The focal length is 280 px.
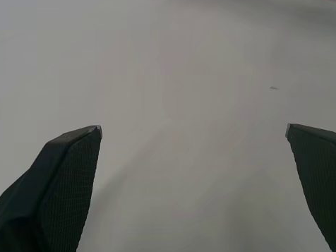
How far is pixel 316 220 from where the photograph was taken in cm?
8.4

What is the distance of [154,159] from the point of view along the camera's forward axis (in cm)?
16.7

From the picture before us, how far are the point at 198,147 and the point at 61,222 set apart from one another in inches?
4.43

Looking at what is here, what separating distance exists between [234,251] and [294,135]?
0.05 metres

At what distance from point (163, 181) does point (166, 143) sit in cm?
2.9

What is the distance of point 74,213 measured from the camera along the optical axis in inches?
2.96

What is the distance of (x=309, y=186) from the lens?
0.289 ft

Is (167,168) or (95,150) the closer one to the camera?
(95,150)

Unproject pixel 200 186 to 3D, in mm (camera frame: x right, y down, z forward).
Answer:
(17, 32, 148)

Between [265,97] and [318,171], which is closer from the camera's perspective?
[318,171]

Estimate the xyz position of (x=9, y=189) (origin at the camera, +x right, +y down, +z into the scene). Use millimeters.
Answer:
(-36, 14, 64)

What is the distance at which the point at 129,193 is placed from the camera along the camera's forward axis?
145 millimetres

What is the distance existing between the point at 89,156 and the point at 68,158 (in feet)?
0.06

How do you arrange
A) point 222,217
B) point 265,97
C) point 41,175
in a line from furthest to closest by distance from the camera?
point 265,97 → point 222,217 → point 41,175

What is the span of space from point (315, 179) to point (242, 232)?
0.04 metres

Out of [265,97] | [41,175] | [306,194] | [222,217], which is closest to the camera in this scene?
[41,175]

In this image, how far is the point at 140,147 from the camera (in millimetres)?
173

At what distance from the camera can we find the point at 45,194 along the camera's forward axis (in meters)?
0.06

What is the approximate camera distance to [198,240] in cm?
12.2

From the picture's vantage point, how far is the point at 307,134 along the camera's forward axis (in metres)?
0.09

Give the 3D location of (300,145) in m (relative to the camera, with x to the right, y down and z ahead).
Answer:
(0.045, 0.007, 0.093)
